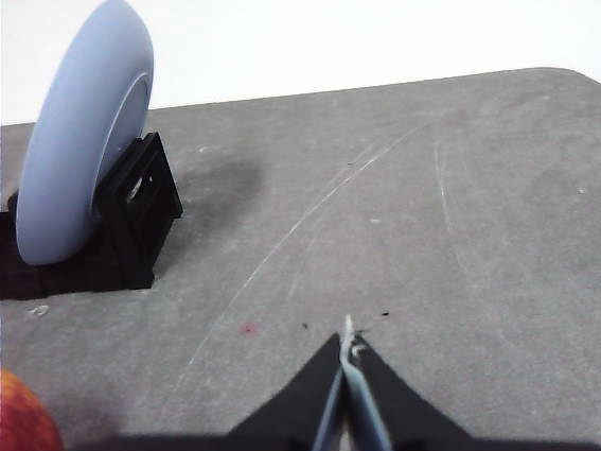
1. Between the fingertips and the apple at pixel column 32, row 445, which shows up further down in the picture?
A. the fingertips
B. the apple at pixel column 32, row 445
B
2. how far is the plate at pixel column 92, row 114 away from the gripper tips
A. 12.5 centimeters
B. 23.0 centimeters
B
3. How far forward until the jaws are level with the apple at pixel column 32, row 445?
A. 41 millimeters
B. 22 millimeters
A
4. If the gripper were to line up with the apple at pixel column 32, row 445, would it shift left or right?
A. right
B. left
B
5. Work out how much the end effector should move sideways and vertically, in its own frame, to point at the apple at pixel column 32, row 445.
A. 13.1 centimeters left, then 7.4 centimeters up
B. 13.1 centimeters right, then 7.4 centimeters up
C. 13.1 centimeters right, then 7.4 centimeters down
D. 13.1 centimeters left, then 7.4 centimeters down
D
